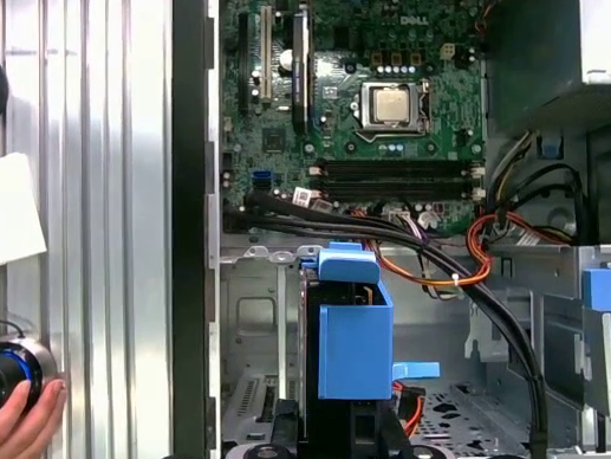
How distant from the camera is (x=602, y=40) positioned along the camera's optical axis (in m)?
0.298

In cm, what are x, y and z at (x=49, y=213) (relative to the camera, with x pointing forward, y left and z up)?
(44.2, 24.3, 1.5)

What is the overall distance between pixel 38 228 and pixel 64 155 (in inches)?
2.89

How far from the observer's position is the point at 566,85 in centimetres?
31.4

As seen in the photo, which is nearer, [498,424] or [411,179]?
[498,424]

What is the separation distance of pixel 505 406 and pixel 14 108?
52.4 centimetres

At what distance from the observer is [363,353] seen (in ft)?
0.397

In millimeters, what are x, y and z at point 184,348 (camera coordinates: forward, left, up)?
(269, 70, -69)

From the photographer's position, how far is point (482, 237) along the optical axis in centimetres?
41.7

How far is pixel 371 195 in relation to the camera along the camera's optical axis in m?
0.427

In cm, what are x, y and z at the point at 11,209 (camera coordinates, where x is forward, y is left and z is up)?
(43.9, 27.7, 1.8)

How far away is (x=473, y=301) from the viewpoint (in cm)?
35.6

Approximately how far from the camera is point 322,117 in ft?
1.420

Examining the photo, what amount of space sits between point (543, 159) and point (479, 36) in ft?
0.434

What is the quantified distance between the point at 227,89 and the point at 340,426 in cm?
36.5

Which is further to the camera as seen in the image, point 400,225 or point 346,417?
point 400,225

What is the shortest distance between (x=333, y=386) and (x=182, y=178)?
18.6 cm

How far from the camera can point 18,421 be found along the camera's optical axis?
399 mm

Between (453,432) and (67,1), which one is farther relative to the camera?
(67,1)

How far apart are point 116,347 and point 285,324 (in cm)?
16.2

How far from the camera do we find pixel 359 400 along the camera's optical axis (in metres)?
0.125

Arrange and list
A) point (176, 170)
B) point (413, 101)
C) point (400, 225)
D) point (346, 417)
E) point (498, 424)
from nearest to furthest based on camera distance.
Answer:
1. point (346, 417)
2. point (176, 170)
3. point (498, 424)
4. point (400, 225)
5. point (413, 101)

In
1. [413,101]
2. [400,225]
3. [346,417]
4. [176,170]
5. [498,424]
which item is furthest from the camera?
[413,101]
